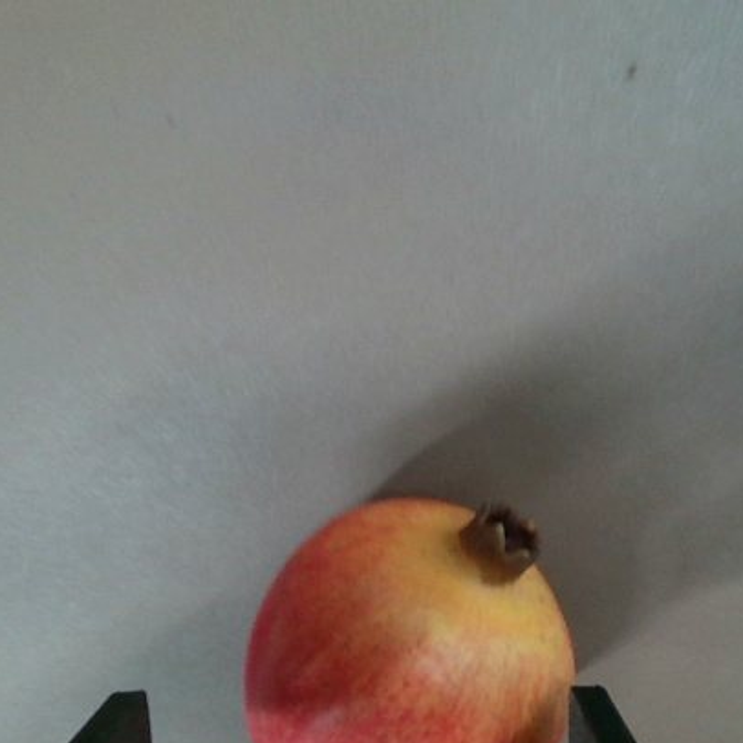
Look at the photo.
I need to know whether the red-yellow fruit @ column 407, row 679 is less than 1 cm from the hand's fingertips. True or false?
false
